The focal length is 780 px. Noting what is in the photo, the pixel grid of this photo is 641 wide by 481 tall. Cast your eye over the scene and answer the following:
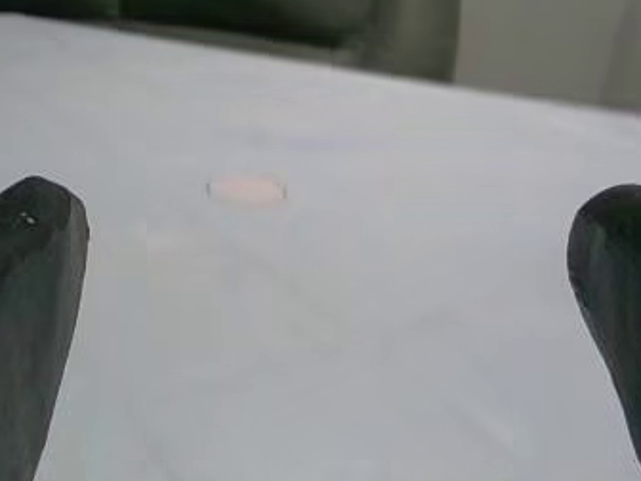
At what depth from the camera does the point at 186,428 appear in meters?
0.287

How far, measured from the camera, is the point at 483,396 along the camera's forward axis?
1.087 ft

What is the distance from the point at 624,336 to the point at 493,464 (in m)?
0.214

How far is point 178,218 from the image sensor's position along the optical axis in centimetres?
44.6

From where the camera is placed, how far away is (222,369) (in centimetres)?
32.3

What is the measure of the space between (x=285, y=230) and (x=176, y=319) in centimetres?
11.8

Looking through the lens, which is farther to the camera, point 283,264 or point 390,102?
point 390,102

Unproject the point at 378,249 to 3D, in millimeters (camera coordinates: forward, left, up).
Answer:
(445, -32, -4)

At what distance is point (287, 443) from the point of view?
288mm

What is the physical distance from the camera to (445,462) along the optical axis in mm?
291

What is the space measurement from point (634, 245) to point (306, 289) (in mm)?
307

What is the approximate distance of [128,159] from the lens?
0.521m

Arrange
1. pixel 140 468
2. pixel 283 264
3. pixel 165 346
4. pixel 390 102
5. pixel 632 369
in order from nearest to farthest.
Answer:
pixel 632 369, pixel 140 468, pixel 165 346, pixel 283 264, pixel 390 102

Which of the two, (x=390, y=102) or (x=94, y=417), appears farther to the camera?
(x=390, y=102)

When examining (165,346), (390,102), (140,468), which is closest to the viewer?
(140,468)

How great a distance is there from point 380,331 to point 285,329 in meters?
0.045

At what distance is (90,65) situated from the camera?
83.1 centimetres

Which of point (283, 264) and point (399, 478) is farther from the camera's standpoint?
point (283, 264)

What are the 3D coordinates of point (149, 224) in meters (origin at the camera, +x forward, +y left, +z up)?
(0.436, 0.097, 0.009)

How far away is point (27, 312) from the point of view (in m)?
0.077

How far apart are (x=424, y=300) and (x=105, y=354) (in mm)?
161

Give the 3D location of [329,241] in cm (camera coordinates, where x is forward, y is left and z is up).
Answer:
(44.7, -0.4, 0.0)

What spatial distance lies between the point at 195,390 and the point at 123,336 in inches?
1.84
